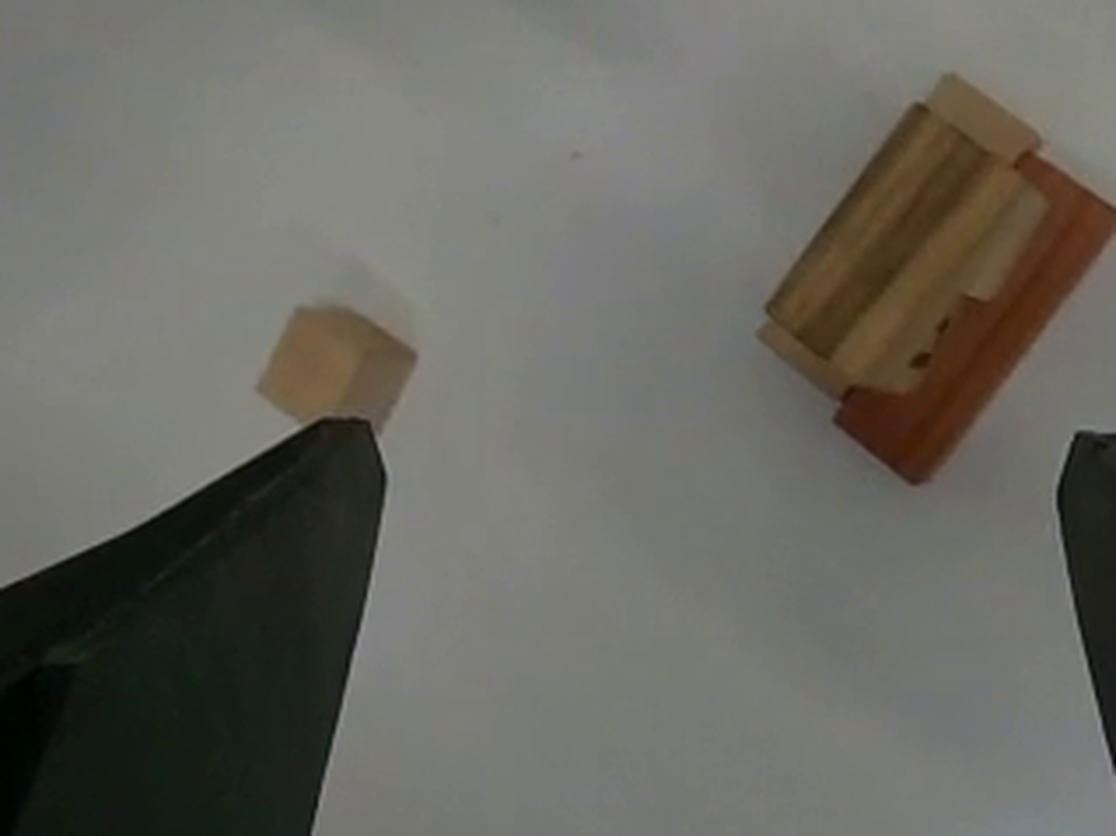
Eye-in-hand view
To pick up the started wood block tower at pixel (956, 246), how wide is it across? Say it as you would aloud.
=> nine centimetres
